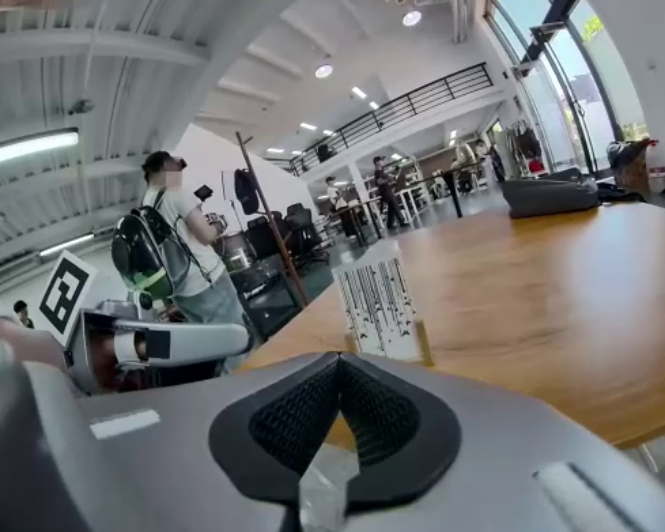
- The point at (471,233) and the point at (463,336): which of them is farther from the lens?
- The point at (471,233).
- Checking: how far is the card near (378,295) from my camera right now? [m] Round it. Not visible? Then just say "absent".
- 0.25 meters.
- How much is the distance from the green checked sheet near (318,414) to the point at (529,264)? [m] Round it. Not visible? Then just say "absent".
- absent
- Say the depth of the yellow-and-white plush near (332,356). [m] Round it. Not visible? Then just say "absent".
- absent
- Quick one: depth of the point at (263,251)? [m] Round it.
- 3.09 meters.
